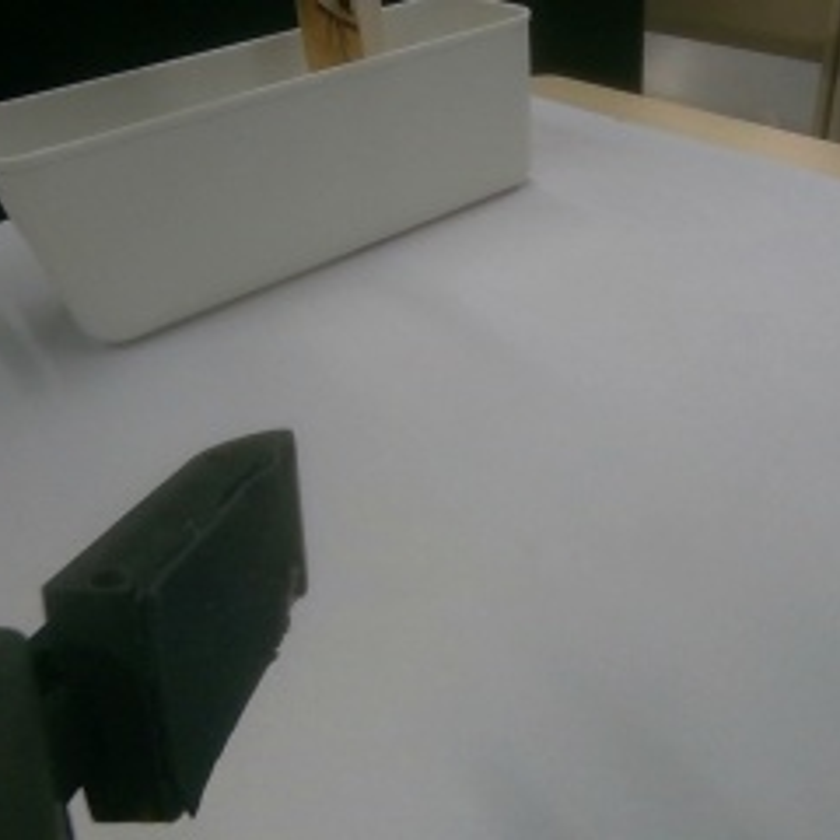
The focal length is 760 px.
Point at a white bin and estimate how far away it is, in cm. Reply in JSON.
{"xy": [197, 173], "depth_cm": 33.8}
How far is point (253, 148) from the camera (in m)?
0.347
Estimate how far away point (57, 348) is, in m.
0.362
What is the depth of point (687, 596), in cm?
22.6
